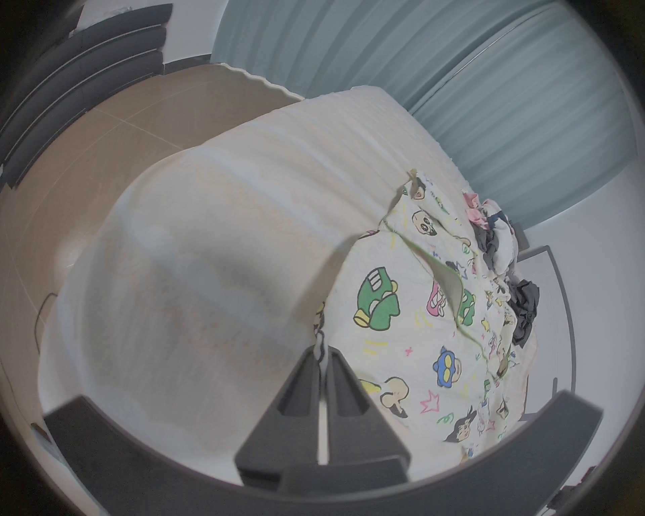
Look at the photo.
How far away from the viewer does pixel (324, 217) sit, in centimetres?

Looks like 13.6 cm.

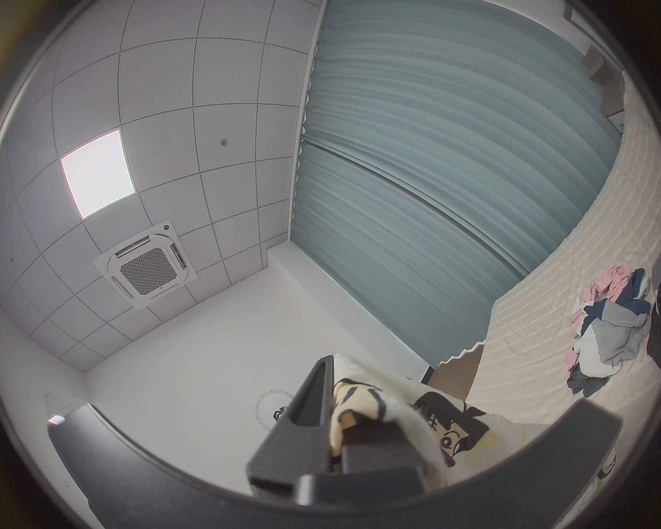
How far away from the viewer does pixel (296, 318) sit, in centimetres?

Looks like 246.5 cm.

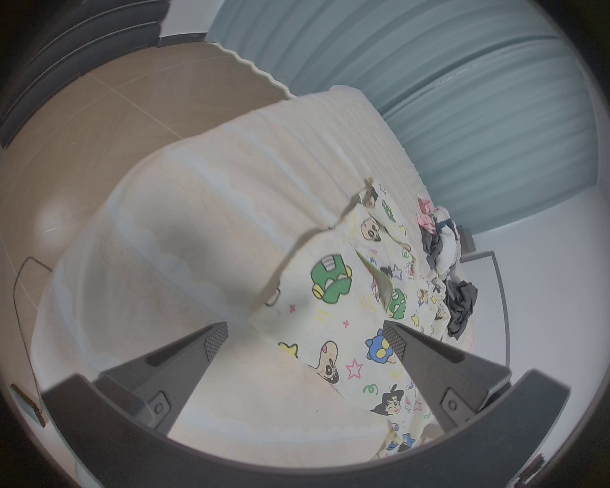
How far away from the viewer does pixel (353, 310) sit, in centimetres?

Looks like 17.2 cm.

